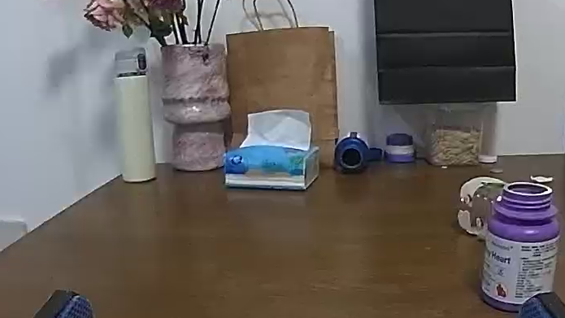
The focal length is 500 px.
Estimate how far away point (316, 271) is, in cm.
48.5
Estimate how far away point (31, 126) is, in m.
1.046
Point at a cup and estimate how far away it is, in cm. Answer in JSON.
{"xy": [476, 204], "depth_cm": 53.0}
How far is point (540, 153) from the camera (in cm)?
100.3
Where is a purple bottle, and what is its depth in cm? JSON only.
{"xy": [521, 246], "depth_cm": 36.7}
